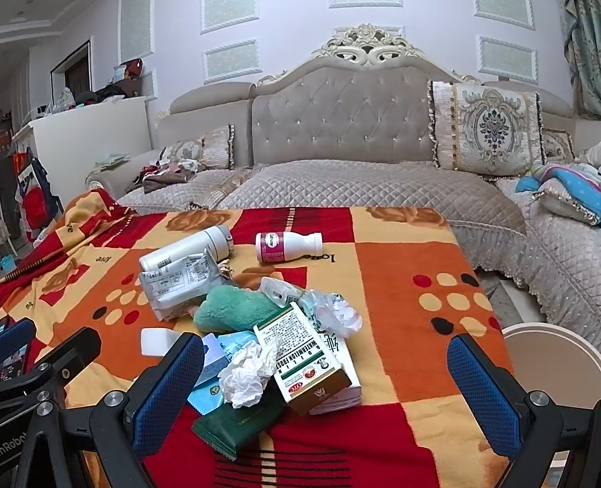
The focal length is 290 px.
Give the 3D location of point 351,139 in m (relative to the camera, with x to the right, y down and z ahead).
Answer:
(0.284, -0.604, 1.570)

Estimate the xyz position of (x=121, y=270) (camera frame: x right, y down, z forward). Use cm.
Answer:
(-37.6, 5.2, 52.2)

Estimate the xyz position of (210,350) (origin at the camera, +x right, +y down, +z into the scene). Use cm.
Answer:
(-9.1, 10.5, 26.7)

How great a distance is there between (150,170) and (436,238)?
66.69 inches

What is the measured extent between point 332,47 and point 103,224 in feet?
5.38

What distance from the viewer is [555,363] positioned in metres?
0.33

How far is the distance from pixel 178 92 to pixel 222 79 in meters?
0.43

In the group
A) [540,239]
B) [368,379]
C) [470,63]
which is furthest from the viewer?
[470,63]

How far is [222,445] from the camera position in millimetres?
179

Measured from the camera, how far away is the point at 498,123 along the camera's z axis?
1.18 m

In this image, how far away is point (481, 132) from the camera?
1.23m

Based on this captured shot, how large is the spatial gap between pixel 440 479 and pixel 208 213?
747 mm

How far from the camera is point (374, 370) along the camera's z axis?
0.27 m

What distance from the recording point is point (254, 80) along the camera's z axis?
1.82 metres

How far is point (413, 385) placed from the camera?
24.7cm

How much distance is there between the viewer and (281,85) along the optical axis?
167.7 cm

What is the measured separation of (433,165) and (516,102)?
64.6cm

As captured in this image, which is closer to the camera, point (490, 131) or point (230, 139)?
point (490, 131)

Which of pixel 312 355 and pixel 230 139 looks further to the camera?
pixel 230 139

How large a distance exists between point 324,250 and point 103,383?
1.346ft

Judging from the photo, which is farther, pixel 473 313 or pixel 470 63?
pixel 470 63

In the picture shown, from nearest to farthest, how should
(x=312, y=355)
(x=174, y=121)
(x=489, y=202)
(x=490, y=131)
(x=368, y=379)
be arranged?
(x=312, y=355) < (x=368, y=379) < (x=489, y=202) < (x=490, y=131) < (x=174, y=121)

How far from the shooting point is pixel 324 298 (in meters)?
0.28
